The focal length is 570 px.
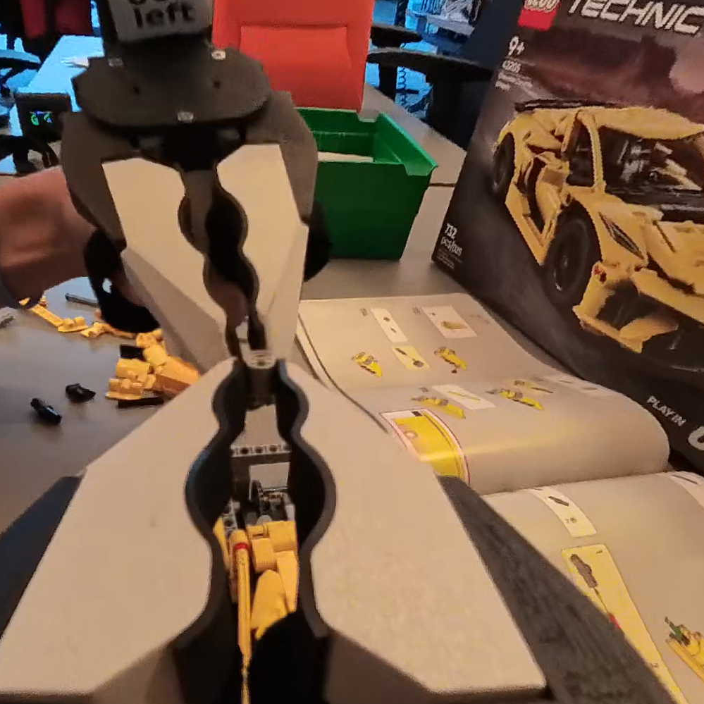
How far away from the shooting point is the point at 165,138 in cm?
21.1

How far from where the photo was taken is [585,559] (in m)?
0.303

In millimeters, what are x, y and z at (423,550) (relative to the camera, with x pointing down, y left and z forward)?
(29, -10, 81)

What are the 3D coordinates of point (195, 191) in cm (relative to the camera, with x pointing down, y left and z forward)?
(-6.1, 6.3, 22.4)

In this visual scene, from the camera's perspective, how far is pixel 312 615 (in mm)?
68

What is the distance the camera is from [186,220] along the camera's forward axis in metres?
0.194

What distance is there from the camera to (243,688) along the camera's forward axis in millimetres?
193

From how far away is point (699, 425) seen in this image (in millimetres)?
418

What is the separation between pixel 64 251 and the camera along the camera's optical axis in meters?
0.302

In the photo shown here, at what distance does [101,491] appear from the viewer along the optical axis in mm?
85

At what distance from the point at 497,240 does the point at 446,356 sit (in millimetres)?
143

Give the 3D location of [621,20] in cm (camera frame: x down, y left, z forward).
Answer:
(-22.6, -18.1, 46.7)

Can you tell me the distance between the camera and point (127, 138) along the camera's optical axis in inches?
8.14
